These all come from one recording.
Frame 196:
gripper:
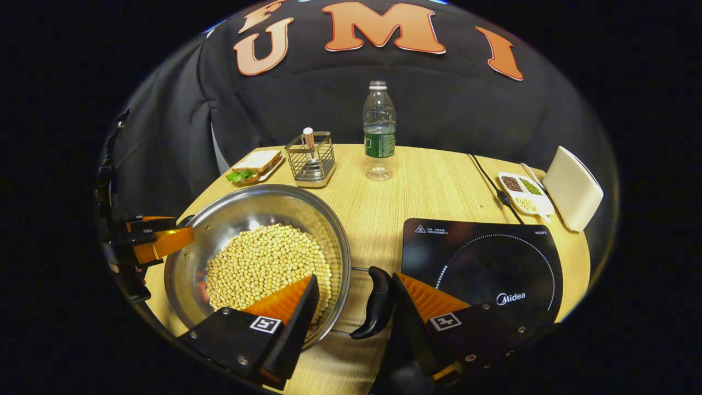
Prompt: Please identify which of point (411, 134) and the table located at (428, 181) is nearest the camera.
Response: table located at (428, 181)

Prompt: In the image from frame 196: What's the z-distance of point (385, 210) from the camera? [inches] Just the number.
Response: 12.3

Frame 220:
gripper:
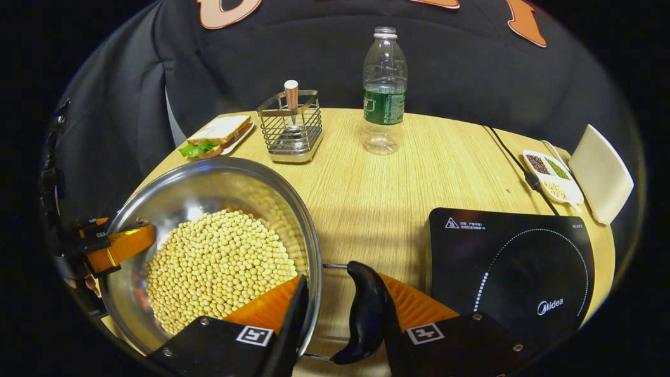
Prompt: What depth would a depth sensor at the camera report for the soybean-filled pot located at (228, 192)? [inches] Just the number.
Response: 8.3

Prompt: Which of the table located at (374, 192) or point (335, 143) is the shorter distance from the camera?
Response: table located at (374, 192)

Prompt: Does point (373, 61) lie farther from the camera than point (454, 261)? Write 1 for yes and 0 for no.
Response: 1

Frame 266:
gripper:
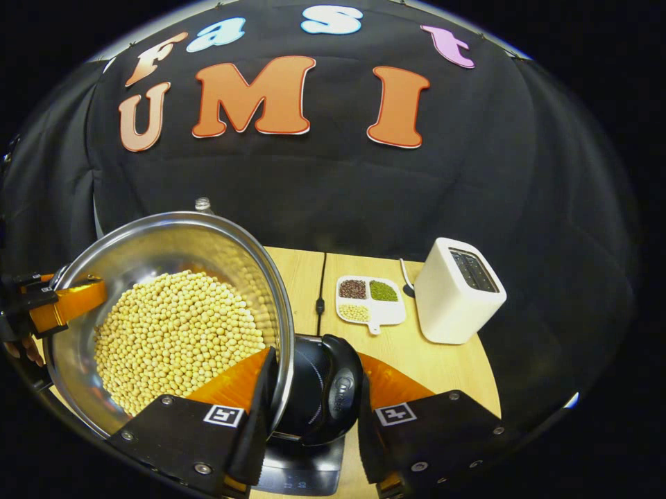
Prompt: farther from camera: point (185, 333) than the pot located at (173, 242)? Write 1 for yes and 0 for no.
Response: 0

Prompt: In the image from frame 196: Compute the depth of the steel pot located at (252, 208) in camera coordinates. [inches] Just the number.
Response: 9.8

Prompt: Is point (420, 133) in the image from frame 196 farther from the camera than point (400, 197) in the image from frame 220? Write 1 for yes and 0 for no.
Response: 1

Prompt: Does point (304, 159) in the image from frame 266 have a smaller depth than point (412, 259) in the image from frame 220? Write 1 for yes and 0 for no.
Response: 0

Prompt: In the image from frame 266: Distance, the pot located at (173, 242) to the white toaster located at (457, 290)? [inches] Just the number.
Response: 17.1

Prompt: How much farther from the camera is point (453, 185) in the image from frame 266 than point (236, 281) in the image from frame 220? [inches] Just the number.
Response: 19.2

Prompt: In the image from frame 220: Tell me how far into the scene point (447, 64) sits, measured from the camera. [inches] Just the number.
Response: 14.8

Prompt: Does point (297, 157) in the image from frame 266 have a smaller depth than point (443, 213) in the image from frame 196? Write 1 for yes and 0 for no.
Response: 0

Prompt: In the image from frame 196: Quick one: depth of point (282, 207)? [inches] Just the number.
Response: 9.7

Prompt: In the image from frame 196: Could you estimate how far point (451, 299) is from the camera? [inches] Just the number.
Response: 3.2

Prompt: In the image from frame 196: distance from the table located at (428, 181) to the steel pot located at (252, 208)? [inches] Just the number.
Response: 14.1

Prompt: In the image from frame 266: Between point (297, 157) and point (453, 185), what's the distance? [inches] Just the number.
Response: 20.6

